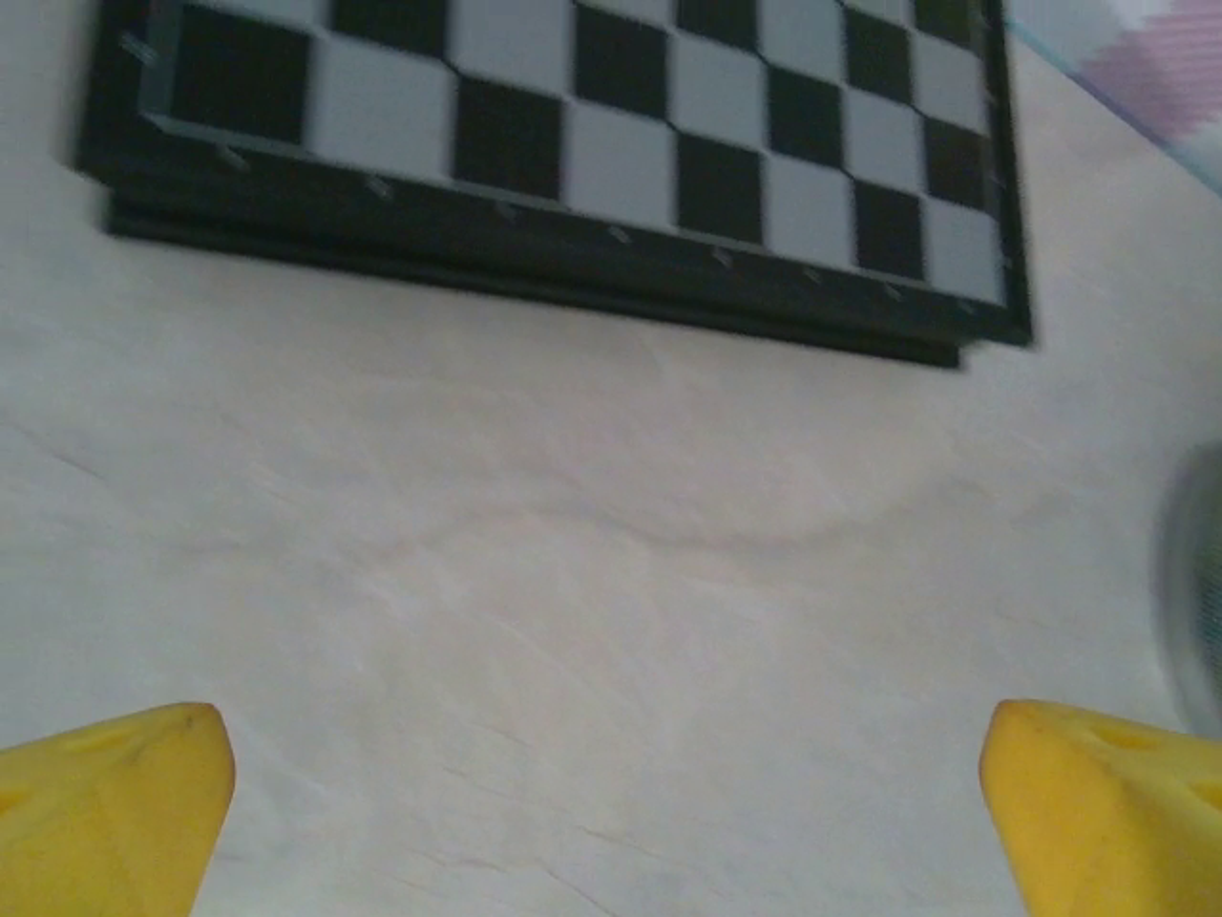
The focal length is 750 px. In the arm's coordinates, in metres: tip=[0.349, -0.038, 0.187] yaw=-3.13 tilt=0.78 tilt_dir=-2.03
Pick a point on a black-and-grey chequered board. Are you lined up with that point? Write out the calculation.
Black-and-grey chequered board: at (575, 155)
Spot straight below the gripper: (393, 674)
Offset right in the picture: about 0.043 m
Offset up in the picture: about 0.169 m
Picture right, in the arm's axes = (cos(yaw), sin(yaw)) = (cos(-3.13), sin(-3.13)) = (-1.000, -0.012)
Picture up, in the arm's axes = (-sin(yaw), cos(yaw)) = (0.012, -1.000)
Move = offset right * picture right + offset up * picture up = 0.043 * (-1.000, -0.012) + 0.169 * (0.012, -1.000) = (-0.041, -0.170) m
New position = tip + move = (0.349, -0.038) + (-0.041, -0.170) = (0.308, -0.208) m
Length of the move = sqrt((-0.041)^2 + (-0.170)^2) = 0.175 m
Lined up (within 0.02 m)? 0.175 >= 0.02, so no
